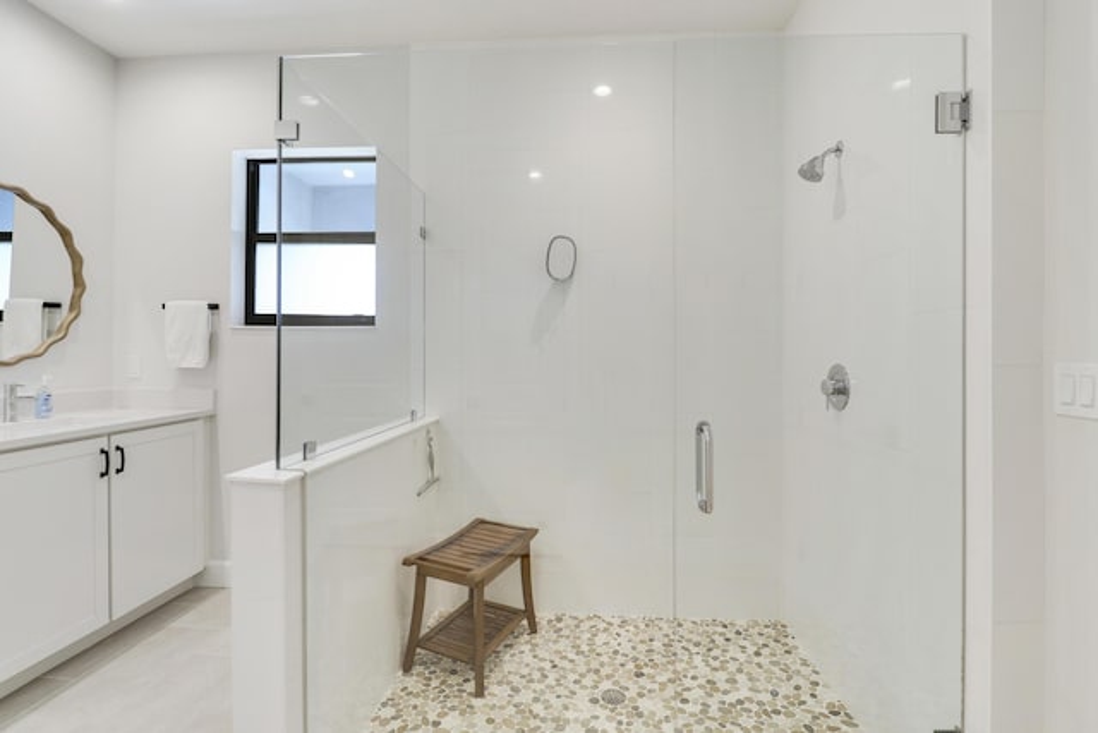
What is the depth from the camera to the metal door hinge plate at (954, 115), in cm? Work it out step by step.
Edges: (952, 91), (952, 134)
Actual size parallel to the image plane ≈ 10.3 cm
Apparent size = 134 − 91 = 43 px
Focal length ≈ 550 px
Distance from the camera = focal length × actual size / apparent size = 550 × 10.3 / 43 = 131.7 cm
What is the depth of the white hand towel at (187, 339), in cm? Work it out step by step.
Edges: (187, 300), (187, 369)
Actual size parallel to the image plane ≈ 33.5 cm
Apparent size = 369 − 300 = 69 px
Distance from the camera = focal length × actual size / apparent size = 550 × 33.5 / 69 = 267.0 cm
